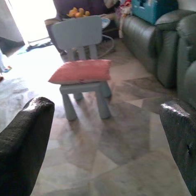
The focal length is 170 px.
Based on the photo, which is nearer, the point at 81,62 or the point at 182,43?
the point at 182,43

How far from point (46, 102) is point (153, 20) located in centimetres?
130.7

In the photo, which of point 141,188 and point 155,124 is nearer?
point 141,188

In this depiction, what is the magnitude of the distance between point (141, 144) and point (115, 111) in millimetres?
344

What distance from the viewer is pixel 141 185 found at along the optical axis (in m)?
0.821

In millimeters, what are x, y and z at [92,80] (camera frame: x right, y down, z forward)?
(-31, -109, 1059)

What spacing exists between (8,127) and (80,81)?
101.2 centimetres

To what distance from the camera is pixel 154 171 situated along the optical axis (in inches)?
33.75

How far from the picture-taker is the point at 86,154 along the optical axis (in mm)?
1005

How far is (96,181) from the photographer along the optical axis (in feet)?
2.866

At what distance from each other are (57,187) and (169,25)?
110.1cm

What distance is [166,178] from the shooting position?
0.823m

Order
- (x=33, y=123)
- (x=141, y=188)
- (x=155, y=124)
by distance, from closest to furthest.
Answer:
(x=33, y=123), (x=141, y=188), (x=155, y=124)

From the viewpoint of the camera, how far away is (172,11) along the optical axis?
103.2 centimetres

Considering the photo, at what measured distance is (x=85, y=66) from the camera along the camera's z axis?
3.710 ft

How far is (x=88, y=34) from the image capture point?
1.165 meters

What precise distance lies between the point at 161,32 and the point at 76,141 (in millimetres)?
890

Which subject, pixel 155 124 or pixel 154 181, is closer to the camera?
pixel 154 181

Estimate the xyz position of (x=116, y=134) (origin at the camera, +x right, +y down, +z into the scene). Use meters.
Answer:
(0.122, 0.232, 1.075)

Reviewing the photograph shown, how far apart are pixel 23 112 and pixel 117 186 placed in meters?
0.883

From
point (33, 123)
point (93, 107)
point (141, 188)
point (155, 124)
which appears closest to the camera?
point (33, 123)

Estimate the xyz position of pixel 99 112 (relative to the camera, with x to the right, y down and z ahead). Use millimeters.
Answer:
(11, 104, 1201)

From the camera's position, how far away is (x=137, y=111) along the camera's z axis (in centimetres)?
119.7
